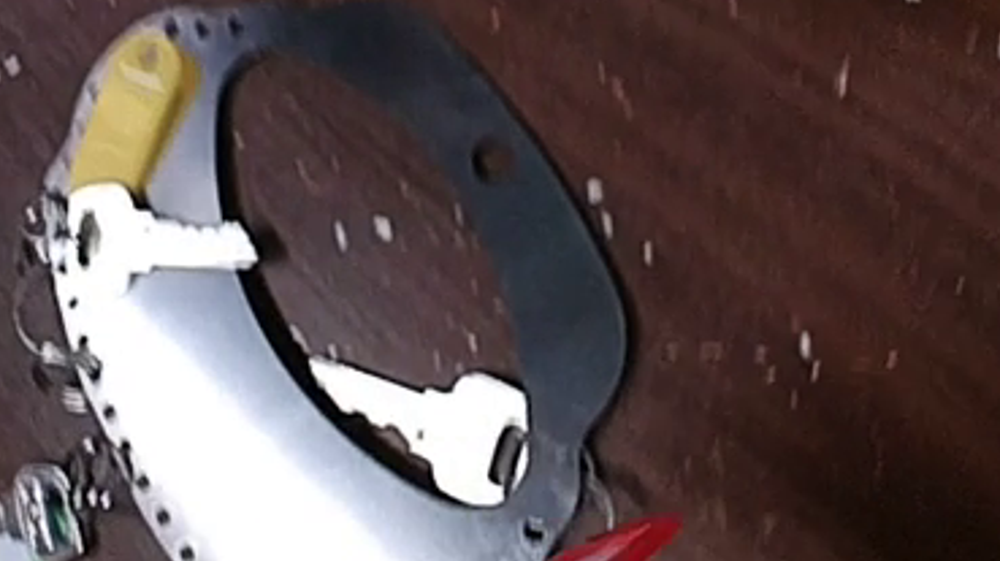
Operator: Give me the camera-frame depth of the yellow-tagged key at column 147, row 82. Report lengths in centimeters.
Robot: Around 21.1 cm.
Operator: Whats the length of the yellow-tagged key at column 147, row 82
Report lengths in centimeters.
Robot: Around 3.8 cm.
